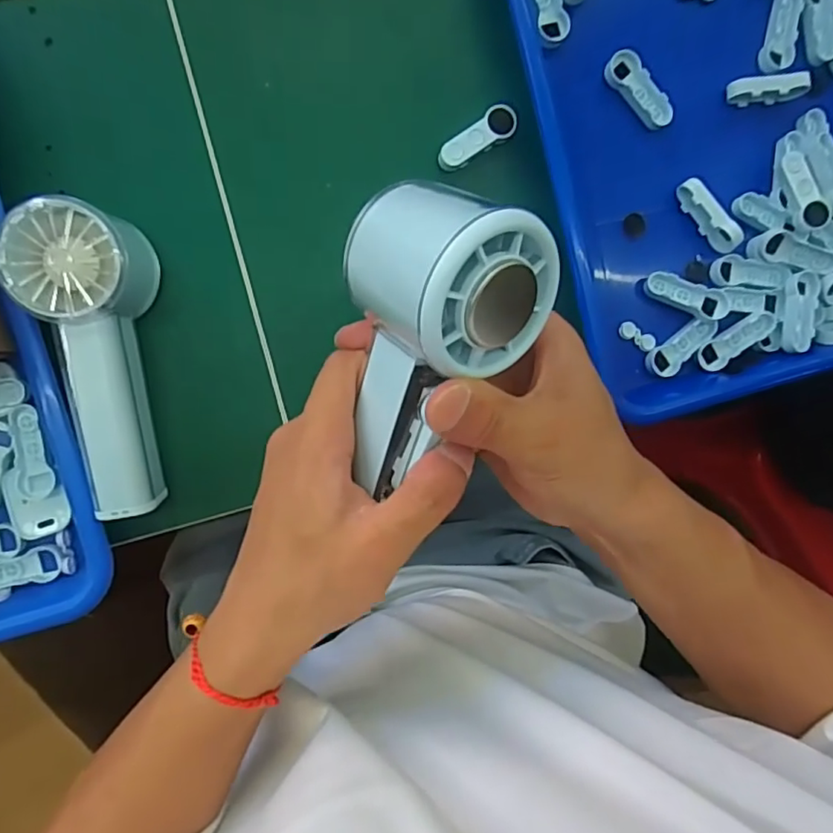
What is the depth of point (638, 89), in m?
0.345
